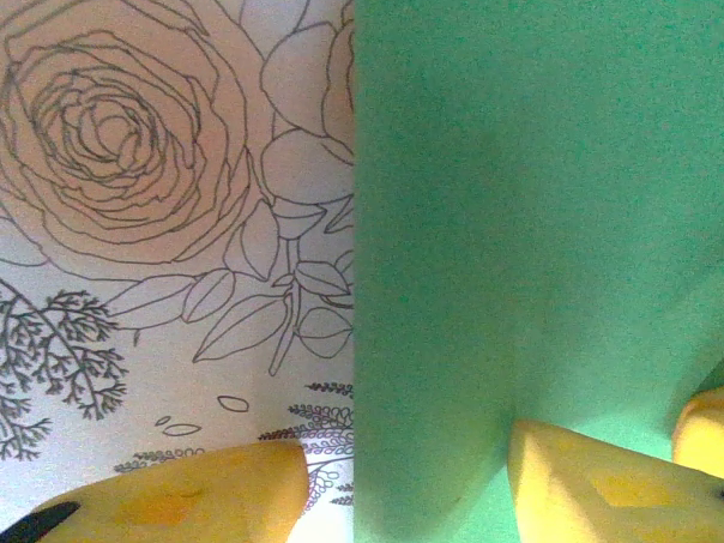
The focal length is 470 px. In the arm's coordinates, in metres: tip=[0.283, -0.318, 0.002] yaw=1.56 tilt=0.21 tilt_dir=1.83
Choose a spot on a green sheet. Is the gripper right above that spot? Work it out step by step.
Green sheet: at (560, 243)
Where the gripper would land: (396, 446)
Offset right in the image ≈ 0.028 m
Offset up in the image ≈ 0.042 m
Image right, in the arm's axes = (cos(yaw), sin(yaw)) = (cos(1.56), sin(1.56)) = (0.011, 1.000)
Image up, in the arm's axes = (-sin(yaw), cos(yaw)) = (-1.000, 0.011)
Move = offset right · image right + offset up · image up = 0.028 · (0.011, 1.000) + 0.042 · (-1.000, 0.011) = (-0.042, 0.028) m
Goal = tip + move = (0.283, -0.318) + (-0.042, 0.028) = (0.241, -0.290) m
Distance to move = √((-0.042)² + 0.028²) = 0.050 m
Lined up (within 0.02 m)? 0.050 ≥ 0.02, so no
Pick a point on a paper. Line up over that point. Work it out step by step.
Paper: at (176, 121)
Where the gripper would land: (396, 446)
Offset right in the image ≈ -0.030 m
Offset up in the image ≈ 0.064 m
Image right, in the arm's axes = (cos(yaw), sin(yaw)) = (cos(1.56), sin(1.56)) = (0.011, 1.000)
Image up, in the arm's axes = (-sin(yaw), cos(yaw)) = (-1.000, 0.011)
Move = offset right · image right + offset up · image up = -0.030 · (0.011, 1.000) + 0.064 · (-1.000, 0.011) = (-0.064, -0.029) m
Goal = tip + move = (0.283, -0.318) + (-0.064, -0.029) = (0.219, -0.347) m
Distance to move = √((-0.064)² + (-0.029)²) = 0.070 m
Lined up before the move (within 0.02 m)? 0.070 ≥ 0.02, so no
